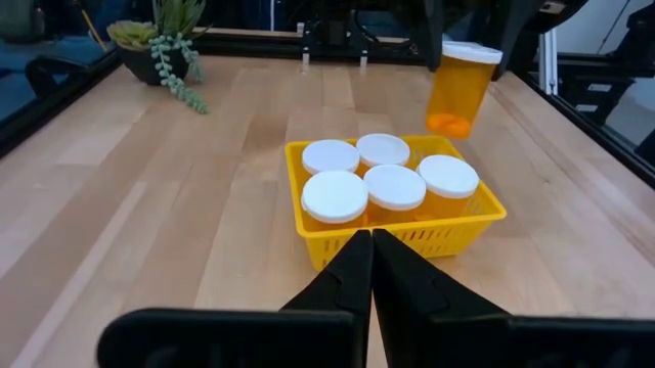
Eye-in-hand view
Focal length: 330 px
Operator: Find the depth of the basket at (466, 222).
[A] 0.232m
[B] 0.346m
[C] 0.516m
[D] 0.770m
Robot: A
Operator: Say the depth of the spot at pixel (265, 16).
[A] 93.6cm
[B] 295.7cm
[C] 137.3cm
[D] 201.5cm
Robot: A
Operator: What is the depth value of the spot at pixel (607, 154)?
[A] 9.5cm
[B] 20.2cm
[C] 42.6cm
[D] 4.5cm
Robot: C
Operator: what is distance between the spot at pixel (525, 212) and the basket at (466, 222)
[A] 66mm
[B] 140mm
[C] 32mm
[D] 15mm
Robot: B
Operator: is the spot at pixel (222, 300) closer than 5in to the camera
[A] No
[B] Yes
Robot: A
